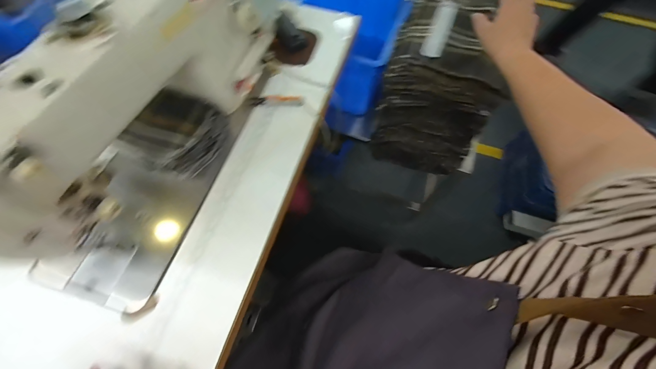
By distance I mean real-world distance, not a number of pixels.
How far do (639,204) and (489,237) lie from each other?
101.4cm

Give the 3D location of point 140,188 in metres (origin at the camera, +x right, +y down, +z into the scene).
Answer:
(-0.304, 0.006, 0.447)

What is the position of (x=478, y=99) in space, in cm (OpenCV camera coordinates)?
(29.0, -16.3, 53.0)

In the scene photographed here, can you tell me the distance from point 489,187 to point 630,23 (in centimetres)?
135.6

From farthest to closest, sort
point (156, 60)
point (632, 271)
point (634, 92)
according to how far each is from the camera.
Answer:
1. point (634, 92)
2. point (156, 60)
3. point (632, 271)

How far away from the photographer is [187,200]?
1.643 ft

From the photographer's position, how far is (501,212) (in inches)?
44.27

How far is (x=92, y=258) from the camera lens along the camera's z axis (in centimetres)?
38.6

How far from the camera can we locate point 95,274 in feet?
1.249

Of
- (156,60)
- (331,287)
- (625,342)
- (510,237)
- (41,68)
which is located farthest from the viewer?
(510,237)

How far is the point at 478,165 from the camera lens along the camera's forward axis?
1294 mm

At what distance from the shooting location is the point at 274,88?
563mm

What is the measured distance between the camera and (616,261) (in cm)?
18.5

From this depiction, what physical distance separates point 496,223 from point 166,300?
1.181 metres

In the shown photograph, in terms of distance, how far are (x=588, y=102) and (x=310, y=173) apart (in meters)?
0.927

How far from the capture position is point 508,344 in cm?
18.8

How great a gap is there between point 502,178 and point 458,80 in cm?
84.9

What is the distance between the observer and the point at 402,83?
573 mm

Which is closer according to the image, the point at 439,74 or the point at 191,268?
the point at 191,268

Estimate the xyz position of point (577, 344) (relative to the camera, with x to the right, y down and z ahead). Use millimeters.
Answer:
(156, 100, 172)

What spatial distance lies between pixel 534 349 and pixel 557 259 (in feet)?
0.267

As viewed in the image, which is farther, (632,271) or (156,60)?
(156,60)

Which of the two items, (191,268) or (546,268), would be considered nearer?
(546,268)
